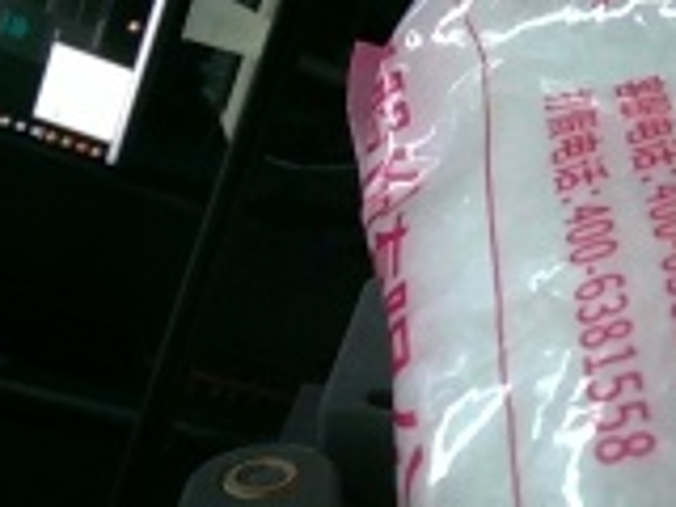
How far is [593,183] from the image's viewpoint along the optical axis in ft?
0.292

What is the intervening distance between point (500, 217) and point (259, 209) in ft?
5.131

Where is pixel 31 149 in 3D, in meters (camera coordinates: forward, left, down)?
(1.818, 0.537, -0.181)

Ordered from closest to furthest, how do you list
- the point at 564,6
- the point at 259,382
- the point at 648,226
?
the point at 648,226
the point at 564,6
the point at 259,382

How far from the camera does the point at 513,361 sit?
0.262ft

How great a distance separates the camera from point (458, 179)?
0.100 m

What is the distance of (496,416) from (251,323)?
1.660 metres

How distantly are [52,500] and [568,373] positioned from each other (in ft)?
5.643

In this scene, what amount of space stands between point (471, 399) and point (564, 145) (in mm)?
30

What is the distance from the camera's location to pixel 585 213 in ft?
0.284

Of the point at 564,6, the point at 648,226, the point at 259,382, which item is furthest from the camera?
the point at 259,382

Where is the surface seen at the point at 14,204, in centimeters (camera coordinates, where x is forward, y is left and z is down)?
(188.2, 58.9, -8.4)

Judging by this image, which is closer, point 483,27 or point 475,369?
point 475,369

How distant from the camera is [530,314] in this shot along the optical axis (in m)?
0.082

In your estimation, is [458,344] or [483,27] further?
[483,27]

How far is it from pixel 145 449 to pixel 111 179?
21.59 inches

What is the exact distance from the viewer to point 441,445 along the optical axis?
0.080 m

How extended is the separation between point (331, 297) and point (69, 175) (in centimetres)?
54.5

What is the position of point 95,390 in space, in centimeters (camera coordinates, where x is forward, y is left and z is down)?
(175.5, 42.7, 25.3)

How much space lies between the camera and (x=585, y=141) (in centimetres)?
9.4

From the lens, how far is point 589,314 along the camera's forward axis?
0.256ft

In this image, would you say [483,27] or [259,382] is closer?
[483,27]

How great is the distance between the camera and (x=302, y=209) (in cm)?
166.0
